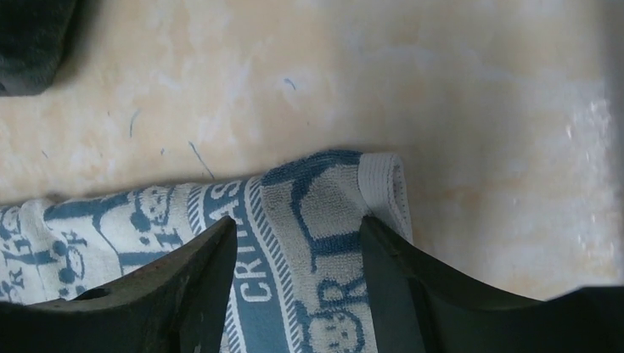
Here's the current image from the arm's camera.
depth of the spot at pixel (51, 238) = 256 mm
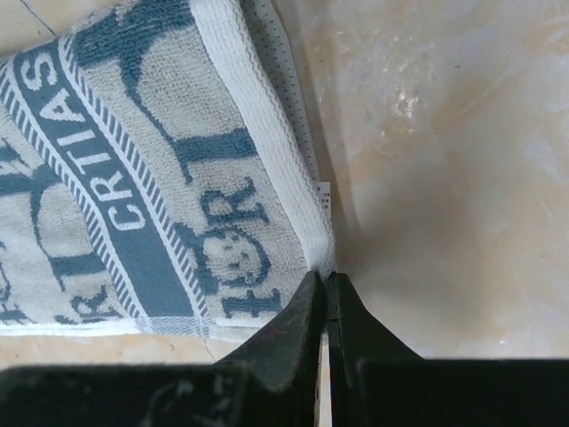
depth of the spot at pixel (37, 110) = 169 mm
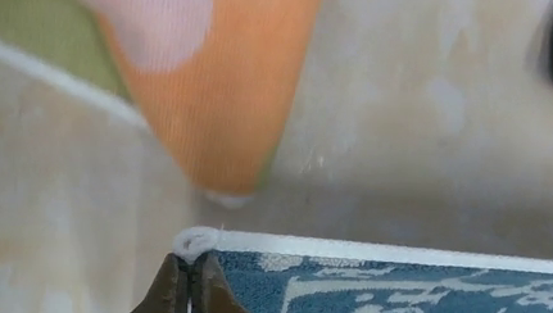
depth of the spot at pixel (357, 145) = 234 mm
